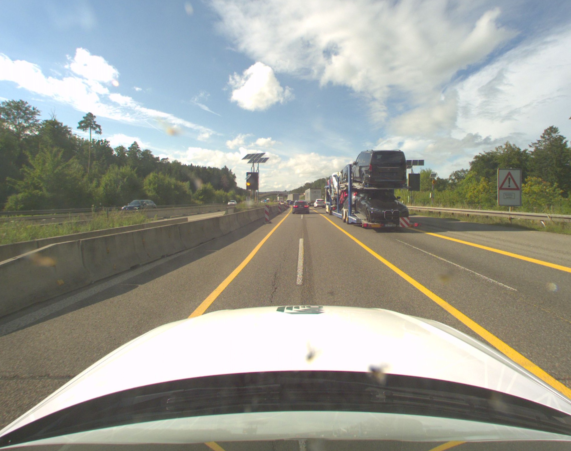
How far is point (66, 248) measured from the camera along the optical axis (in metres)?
5.29

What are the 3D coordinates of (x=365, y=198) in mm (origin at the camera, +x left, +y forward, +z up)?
(-3983, 13822, 1356)

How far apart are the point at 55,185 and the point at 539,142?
351 ft

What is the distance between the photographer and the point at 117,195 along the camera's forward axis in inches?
1598

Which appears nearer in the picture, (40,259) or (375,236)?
(40,259)

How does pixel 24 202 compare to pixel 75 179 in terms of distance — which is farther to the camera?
pixel 75 179

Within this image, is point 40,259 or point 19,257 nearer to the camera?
point 19,257

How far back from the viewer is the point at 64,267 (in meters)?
5.23

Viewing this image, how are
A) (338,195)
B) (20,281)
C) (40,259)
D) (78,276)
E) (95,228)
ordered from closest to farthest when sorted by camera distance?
(20,281)
(40,259)
(78,276)
(95,228)
(338,195)

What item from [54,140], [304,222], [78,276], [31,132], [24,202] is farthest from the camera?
[54,140]

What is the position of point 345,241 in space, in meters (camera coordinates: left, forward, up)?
(-2.15, 10.13, -0.55)

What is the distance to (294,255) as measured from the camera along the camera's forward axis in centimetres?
789

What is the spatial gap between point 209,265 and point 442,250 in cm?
636

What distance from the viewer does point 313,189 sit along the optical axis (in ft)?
207

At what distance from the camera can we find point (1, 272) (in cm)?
425

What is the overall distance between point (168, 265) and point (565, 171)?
99.7 m

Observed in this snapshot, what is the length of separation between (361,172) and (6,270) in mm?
14477

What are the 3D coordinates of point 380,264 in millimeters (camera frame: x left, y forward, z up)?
(-2204, 6589, -866)

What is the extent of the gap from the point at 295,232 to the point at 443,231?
677 centimetres

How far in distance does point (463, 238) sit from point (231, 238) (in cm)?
876

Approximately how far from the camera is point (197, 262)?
719cm

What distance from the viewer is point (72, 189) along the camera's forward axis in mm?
32747

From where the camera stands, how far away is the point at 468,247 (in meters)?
8.58
